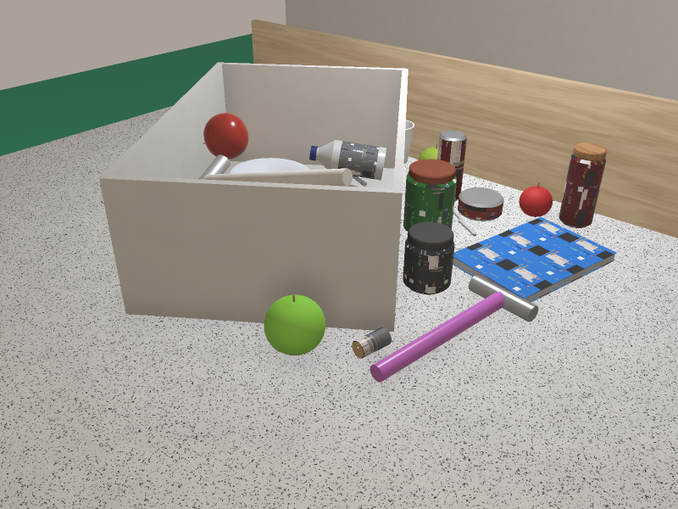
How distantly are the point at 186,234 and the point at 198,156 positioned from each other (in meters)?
0.389

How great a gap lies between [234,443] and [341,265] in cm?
27.5

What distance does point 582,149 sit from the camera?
1154 mm

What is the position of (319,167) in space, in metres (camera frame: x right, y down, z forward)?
(-0.042, -0.192, 1.449)

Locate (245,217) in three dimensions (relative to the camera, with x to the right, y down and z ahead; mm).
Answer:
(-125, -49, 873)

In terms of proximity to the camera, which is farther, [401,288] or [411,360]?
[401,288]

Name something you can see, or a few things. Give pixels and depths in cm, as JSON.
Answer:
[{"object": "jar", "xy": [428, 258], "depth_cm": 98.6}, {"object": "book", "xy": [533, 259], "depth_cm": 109.0}, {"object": "battery", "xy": [371, 343], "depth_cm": 88.5}]

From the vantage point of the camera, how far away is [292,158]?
4.786 feet

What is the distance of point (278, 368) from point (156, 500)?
0.784ft

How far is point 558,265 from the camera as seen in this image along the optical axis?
1.075 metres

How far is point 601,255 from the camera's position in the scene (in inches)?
43.35

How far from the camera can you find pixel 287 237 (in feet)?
2.894

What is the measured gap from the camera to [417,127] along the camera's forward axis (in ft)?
5.619

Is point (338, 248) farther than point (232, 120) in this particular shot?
No

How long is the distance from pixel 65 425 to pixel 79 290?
300 millimetres

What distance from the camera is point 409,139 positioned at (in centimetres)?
144.4

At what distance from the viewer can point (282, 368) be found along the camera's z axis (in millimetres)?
873
